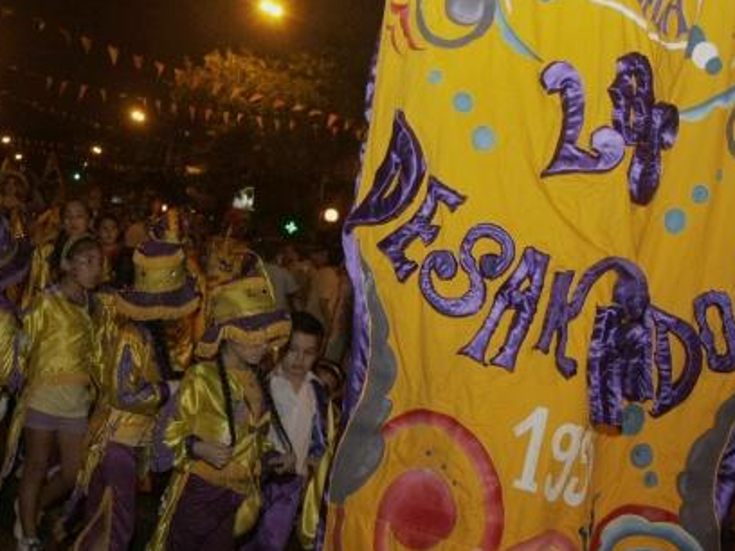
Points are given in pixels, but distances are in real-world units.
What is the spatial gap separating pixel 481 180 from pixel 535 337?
1.12ft

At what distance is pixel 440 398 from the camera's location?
2.20 m

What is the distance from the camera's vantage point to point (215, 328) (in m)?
4.55

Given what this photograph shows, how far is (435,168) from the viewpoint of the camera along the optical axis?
2.20m

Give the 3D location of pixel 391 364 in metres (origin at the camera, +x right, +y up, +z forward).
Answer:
(0.05, -0.19, 2.22)

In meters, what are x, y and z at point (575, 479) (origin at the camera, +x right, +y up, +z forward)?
(0.43, -0.42, 2.18)

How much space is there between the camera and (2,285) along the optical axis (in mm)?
5300

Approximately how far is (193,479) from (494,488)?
2.55 meters

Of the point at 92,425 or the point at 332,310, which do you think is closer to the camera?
the point at 92,425

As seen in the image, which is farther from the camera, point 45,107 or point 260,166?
point 45,107

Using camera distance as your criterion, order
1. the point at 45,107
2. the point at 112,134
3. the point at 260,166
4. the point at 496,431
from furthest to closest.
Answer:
the point at 112,134, the point at 45,107, the point at 260,166, the point at 496,431

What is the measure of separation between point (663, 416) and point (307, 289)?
11532 millimetres

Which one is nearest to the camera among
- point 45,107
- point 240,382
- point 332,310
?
point 240,382

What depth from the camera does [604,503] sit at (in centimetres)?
227

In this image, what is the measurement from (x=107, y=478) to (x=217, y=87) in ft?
52.1

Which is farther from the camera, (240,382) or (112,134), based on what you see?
(112,134)

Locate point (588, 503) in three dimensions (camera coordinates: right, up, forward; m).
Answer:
(0.46, -0.47, 2.21)

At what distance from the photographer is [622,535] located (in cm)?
226

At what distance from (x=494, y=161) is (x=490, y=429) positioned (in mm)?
552

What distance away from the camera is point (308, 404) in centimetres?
488

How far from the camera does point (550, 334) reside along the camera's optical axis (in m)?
2.19

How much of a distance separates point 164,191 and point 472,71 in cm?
3655

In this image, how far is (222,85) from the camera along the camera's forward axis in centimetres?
2008
